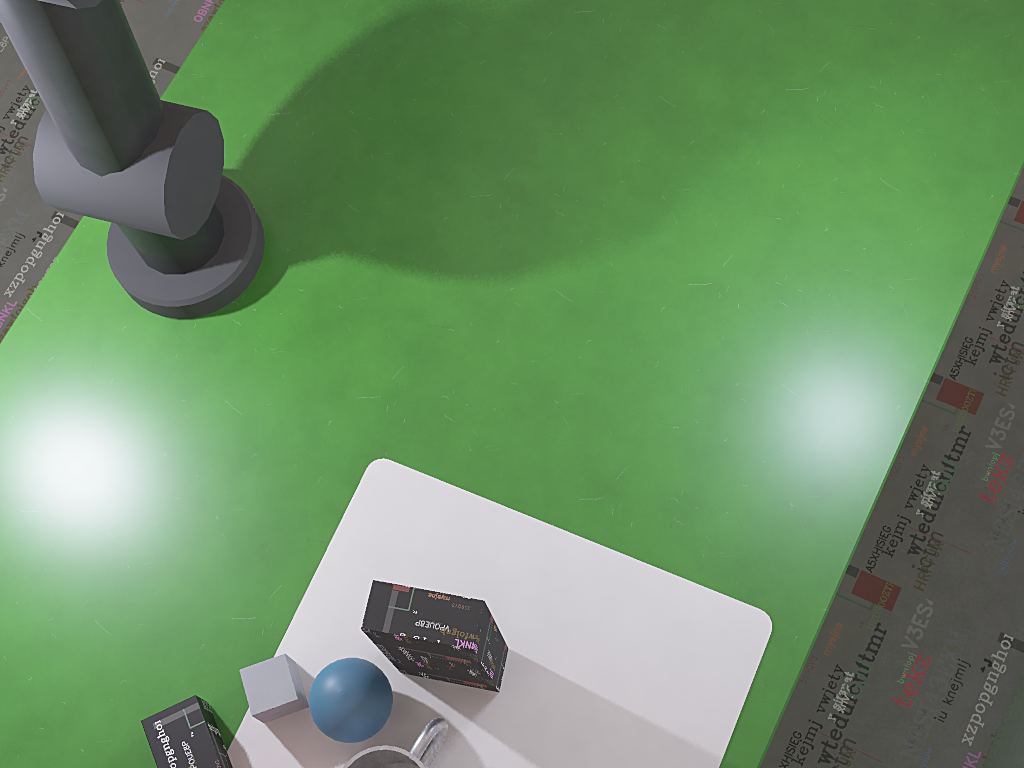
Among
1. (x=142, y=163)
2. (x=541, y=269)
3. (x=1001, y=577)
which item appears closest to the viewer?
(x=142, y=163)

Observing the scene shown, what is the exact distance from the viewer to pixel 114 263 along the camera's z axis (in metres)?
1.355

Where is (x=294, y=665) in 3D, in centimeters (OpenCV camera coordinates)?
(-17.8, 23.1, 122.6)

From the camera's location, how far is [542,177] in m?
1.384

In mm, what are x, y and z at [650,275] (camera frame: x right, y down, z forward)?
(124, -97, 1337)

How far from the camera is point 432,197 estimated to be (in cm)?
138.8

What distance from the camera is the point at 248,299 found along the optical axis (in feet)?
4.488

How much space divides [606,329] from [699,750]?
1.218ft

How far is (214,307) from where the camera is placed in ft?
4.448

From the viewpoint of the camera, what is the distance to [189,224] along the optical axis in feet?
4.059

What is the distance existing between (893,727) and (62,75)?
1.415 m

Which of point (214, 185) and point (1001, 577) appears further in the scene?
point (1001, 577)

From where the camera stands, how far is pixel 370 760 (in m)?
1.154

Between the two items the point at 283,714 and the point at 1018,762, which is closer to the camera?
the point at 283,714

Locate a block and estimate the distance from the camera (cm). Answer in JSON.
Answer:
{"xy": [274, 688], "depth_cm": 119.4}

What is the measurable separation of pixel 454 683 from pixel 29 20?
60.1cm

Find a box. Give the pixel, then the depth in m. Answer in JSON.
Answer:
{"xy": [436, 635], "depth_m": 1.061}

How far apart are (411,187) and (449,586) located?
0.383 metres

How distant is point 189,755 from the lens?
118.1 centimetres
